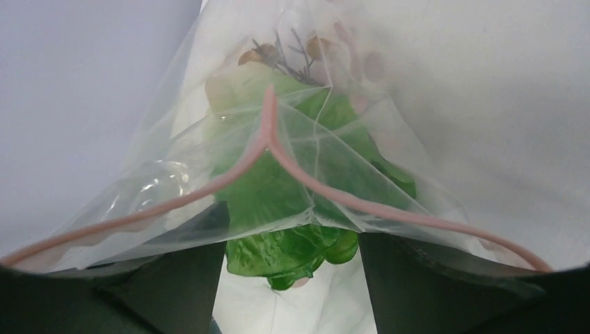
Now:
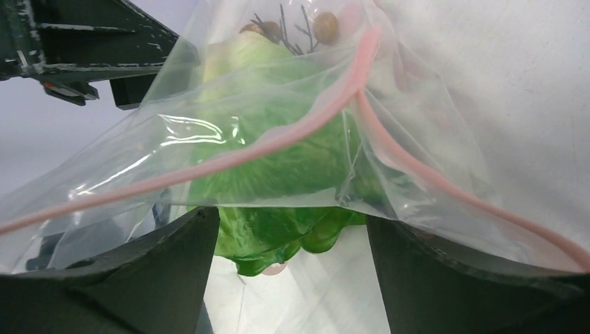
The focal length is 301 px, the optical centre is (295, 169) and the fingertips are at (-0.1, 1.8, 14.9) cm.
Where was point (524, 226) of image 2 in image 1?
[479, 235]
